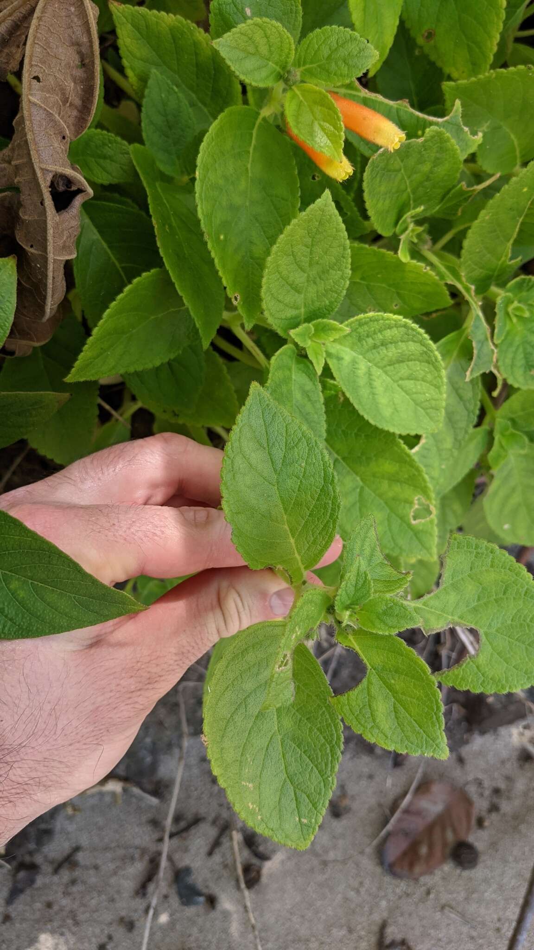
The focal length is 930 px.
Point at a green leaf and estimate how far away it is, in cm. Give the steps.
Pixel: (273, 739)
Edge pixels: (250, 627), (295, 847)
Apparent size = sqrt((295 - 250)^2 + (847 - 627)^2) = 225 px
Actual size ≈ 6.8 cm
Depth = focal length * actual size / apparent size = 930 * 6.8 / 225 = 28.1 cm
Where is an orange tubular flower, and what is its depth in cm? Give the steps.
Pixel: (369, 124)
Edge pixels: (329, 94), (399, 144)
Apparent size = sqrt((399 - 329)^2 + (144 - 94)^2) = 86 px
Actual size ≈ 2.7 cm
Depth = focal length * actual size / apparent size = 930 * 2.7 / 86 = 29.2 cm
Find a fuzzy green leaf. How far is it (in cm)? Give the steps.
Pixel: (244, 200)
Edge pixels: (246, 106), (248, 325)
Apparent size = sqrt((248 - 246)^2 + (325 - 106)^2) = 219 px
Actual size ≈ 7.0 cm
Depth = focal length * actual size / apparent size = 930 * 7.0 / 219 = 29.7 cm
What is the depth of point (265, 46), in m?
0.28
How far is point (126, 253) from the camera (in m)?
0.34
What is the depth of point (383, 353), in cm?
31.2
